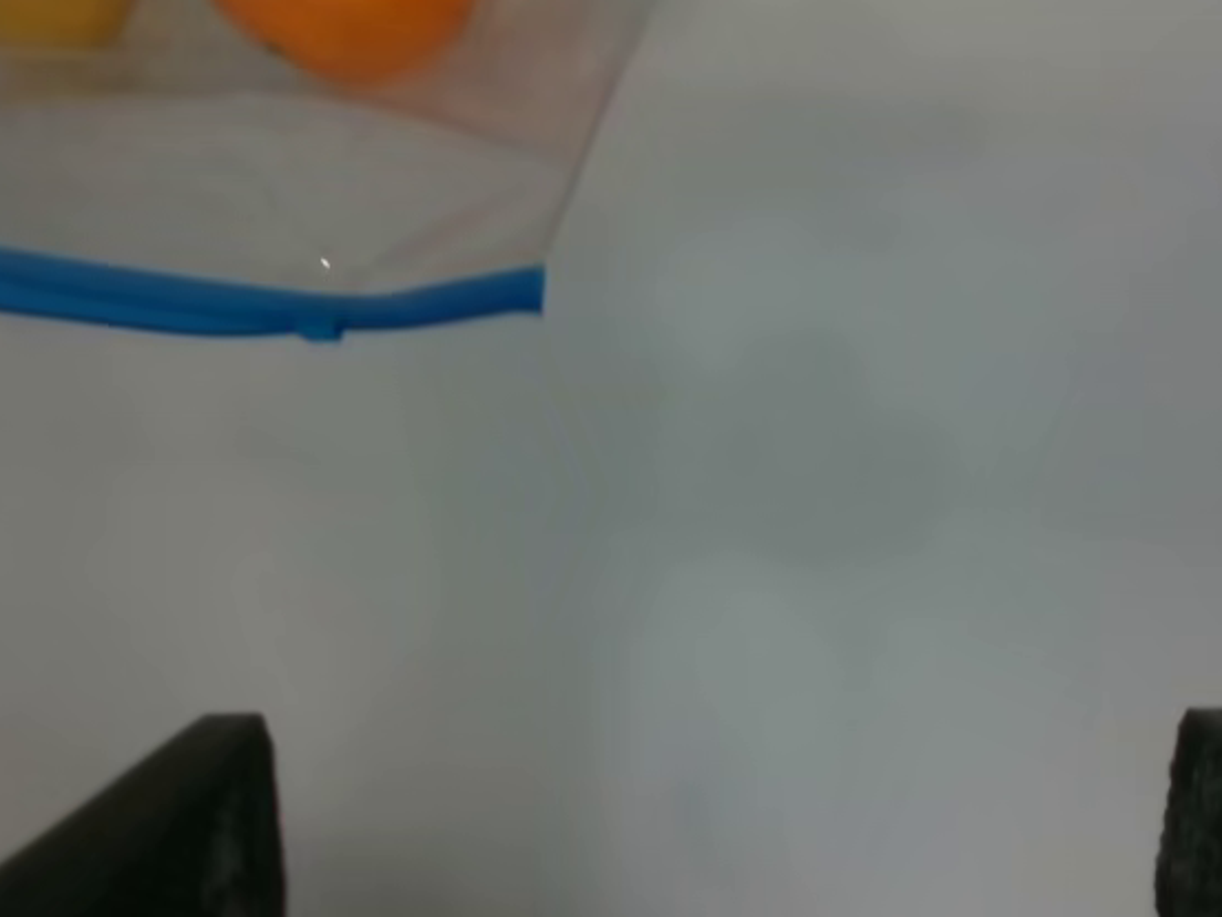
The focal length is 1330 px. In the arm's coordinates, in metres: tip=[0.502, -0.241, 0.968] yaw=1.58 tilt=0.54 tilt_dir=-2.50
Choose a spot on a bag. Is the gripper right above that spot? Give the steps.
Bag: at (244, 131)
Going straight down, the gripper lands at: (990, 625)
Error right in the picture ≈ -0.213 m
Error up in the picture ≈ 0.142 m
Picture right, in the arm's axes = (cos(yaw), sin(yaw)) = (cos(1.58), sin(1.58)) = (-0.009, 1.000)
Picture up, in the arm's axes = (-sin(yaw), cos(yaw)) = (-1.000, -0.009)
Move = error right × picture right + error up × picture up = -0.213 × (-0.009, 1.000) + 0.142 × (-1.000, -0.009) = (-0.140, -0.214) m
Goal = tip + move = (0.502, -0.241) + (-0.140, -0.214) = (0.362, -0.455) m
Distance to move = √((-0.140)² + (-0.214)²) = 0.256 m
Lined up (within 0.02 m)? 0.256 ≥ 0.02, so no
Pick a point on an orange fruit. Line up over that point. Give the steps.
Orange fruit: at (357, 5)
Going straight down, the gripper lands at: (990, 625)
Error right in the picture ≈ -0.152 m
Error up in the picture ≈ 0.159 m
Picture right, in the arm's axes = (cos(yaw), sin(yaw)) = (cos(1.58), sin(1.58)) = (-0.009, 1.000)
Picture up, in the arm's axes = (-sin(yaw), cos(yaw)) = (-1.000, -0.009)
Move = error right × picture right + error up × picture up = -0.152 × (-0.009, 1.000) + 0.159 × (-1.000, -0.009) = (-0.158, -0.153) m
Goal = tip + move = (0.502, -0.241) + (-0.158, -0.153) = (0.344, -0.394) m
Distance to move = √((-0.158)² + (-0.153)²) = 0.220 m
Lined up before moving (within 0.02 m)? 0.220 ≥ 0.02, so no
